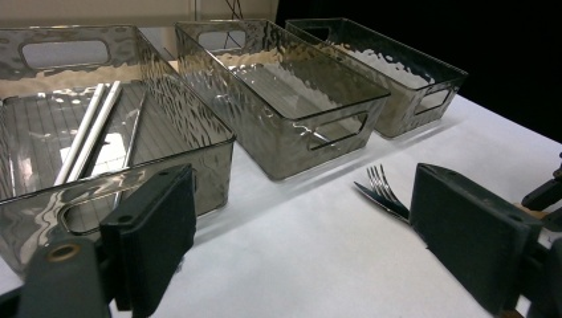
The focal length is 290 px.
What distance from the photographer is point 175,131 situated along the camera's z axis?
32.5cm

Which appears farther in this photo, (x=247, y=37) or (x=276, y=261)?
(x=247, y=37)

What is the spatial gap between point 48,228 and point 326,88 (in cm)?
33.8

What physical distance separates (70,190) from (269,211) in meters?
0.153

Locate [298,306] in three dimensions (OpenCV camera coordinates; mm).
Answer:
(13, 104, 203)

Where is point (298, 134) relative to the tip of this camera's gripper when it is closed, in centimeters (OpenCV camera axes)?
(0.7, -3.0, 14.9)

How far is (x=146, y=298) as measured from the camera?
71mm

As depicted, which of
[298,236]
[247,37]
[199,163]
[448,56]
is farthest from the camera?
[448,56]

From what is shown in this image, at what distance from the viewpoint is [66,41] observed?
0.322 m

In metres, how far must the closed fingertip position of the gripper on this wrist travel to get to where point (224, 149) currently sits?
0.112

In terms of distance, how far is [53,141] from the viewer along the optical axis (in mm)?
284

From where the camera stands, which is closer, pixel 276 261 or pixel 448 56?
pixel 276 261

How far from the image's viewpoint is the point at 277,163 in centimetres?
27.9

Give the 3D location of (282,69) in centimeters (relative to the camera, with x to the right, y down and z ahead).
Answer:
(0.3, -14.8, 47.2)

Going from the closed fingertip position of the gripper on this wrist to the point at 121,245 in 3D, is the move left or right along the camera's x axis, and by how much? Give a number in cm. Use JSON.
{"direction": "left", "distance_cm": 4.6}

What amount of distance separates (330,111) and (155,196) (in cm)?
21.3

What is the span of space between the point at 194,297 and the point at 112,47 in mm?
322

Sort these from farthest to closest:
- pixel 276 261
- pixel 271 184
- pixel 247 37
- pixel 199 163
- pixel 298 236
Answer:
pixel 247 37 → pixel 271 184 → pixel 298 236 → pixel 276 261 → pixel 199 163

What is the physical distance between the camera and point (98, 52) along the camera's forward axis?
37.3 cm

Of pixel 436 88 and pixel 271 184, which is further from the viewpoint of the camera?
pixel 436 88

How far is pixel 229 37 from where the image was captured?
45.7 cm

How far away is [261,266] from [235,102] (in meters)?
0.171

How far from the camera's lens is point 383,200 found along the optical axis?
0.951 feet

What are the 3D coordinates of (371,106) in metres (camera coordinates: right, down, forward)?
(0.098, -0.057, 0.309)

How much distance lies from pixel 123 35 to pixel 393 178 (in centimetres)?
36.9

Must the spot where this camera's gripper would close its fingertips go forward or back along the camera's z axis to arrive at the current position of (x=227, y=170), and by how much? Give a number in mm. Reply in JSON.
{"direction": "forward", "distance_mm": 117}

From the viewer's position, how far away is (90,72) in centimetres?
36.1
